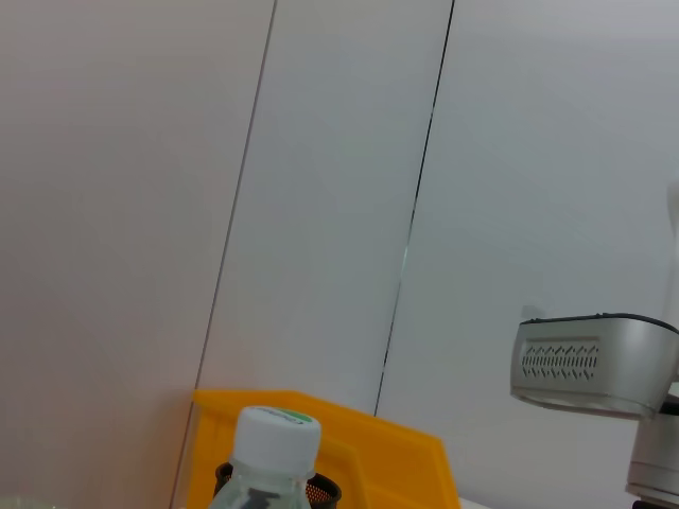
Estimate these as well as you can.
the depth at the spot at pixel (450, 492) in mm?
560 millimeters
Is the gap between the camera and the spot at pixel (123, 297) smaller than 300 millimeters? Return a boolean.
False
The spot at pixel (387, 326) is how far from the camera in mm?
959 millimeters
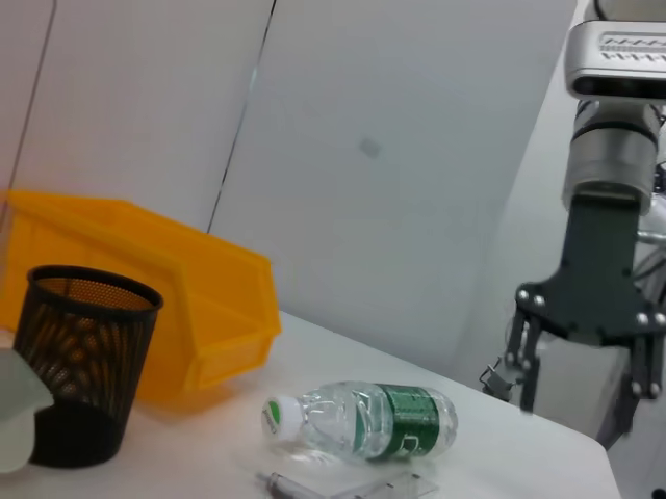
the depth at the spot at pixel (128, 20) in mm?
625 millimeters
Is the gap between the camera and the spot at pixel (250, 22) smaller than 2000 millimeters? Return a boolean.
True
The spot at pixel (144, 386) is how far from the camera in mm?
495 millimeters
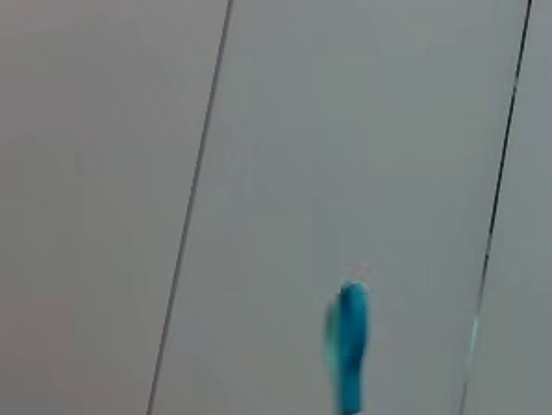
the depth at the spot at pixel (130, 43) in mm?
594 millimeters
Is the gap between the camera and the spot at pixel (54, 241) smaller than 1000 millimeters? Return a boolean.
True
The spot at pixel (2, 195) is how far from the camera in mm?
526 millimeters
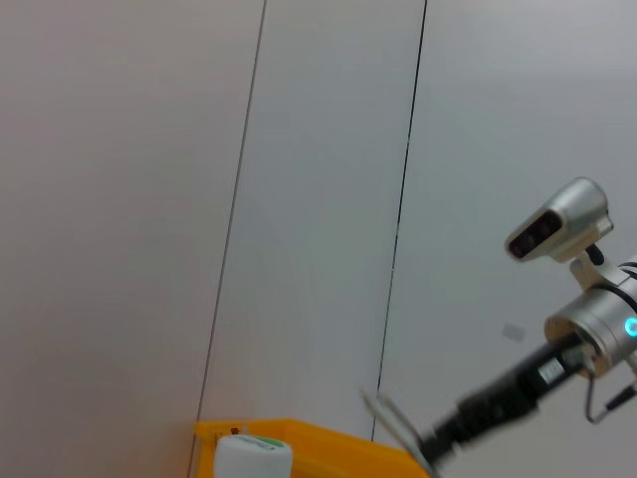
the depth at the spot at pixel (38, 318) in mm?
458 millimeters
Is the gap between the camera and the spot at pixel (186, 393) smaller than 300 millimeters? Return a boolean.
False
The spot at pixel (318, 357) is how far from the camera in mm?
806 millimeters
